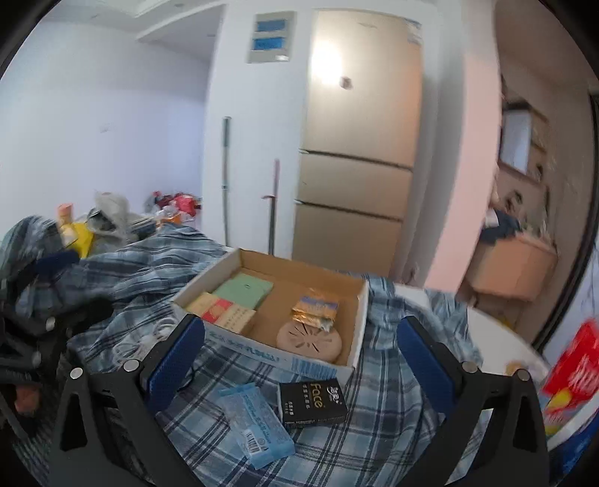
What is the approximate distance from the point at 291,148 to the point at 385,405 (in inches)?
61.16

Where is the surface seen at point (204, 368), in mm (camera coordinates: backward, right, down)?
(-225, -109, 136)

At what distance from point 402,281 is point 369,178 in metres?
0.924

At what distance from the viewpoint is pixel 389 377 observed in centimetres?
23.6

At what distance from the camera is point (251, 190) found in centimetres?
166.3

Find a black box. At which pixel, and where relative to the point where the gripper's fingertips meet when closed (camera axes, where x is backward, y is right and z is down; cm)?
(312, 401), offset (-5.7, 1.3, 10.8)

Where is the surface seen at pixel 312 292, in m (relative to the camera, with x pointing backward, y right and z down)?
(-0.386, 0.024, 0.072)

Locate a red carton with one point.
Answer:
(572, 371)

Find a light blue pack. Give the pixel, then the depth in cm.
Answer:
[254, 423], 15.4 cm

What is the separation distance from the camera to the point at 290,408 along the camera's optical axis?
0.177 meters

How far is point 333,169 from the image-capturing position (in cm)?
99.0

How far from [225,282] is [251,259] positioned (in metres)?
0.070

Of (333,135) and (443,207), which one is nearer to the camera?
(333,135)

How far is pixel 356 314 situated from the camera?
0.345 m

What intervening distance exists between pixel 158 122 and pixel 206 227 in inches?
71.35

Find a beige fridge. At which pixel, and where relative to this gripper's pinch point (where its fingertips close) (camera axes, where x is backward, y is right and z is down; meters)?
[355,150], offset (-0.801, 0.254, -0.479)

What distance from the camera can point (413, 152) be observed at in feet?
2.845

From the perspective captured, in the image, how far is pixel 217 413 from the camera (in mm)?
177

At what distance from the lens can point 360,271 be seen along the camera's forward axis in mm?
1144

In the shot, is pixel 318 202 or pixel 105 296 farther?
pixel 318 202

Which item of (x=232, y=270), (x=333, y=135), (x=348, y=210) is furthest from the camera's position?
(x=348, y=210)
